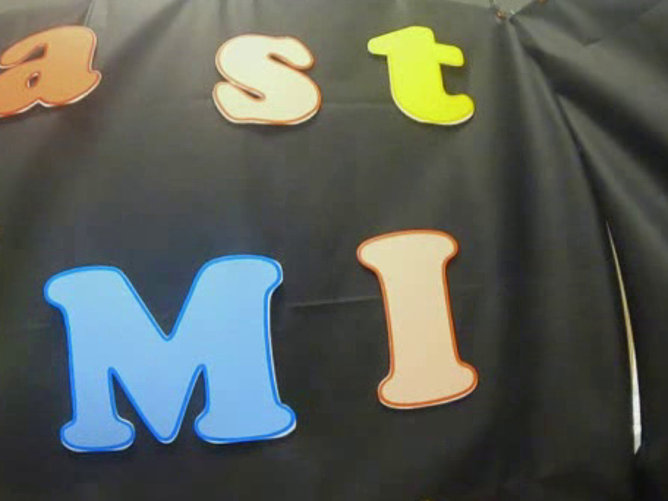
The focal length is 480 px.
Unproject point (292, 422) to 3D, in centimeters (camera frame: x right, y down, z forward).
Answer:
(-6.1, 29.8, 67.5)

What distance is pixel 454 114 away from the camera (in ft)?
3.05

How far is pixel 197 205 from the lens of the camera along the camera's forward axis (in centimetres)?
74.0

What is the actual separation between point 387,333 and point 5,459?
2.211 feet

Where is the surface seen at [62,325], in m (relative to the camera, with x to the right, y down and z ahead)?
(-0.413, 0.119, 0.623)

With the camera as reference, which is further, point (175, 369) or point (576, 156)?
point (576, 156)

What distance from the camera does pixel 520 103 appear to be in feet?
3.20

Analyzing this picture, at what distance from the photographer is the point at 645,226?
0.77m

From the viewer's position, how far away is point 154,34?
2.762 feet

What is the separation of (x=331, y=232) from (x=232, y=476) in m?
0.48

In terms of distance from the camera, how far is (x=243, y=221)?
29.67 inches

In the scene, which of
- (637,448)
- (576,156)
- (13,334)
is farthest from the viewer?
(576,156)

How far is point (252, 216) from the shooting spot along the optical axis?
761mm

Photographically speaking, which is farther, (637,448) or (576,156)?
(576,156)

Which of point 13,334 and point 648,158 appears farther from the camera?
point 648,158

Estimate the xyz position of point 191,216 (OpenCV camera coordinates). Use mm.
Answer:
(-227, -67, 732)

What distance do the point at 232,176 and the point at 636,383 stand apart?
87.7 cm

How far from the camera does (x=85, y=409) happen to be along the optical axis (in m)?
0.60

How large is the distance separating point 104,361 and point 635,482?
3.382 feet

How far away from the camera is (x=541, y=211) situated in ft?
2.89

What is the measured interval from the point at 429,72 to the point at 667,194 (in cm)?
56.7

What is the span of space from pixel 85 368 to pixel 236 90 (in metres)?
0.61

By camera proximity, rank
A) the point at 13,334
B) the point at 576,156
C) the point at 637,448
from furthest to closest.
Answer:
1. the point at 576,156
2. the point at 637,448
3. the point at 13,334
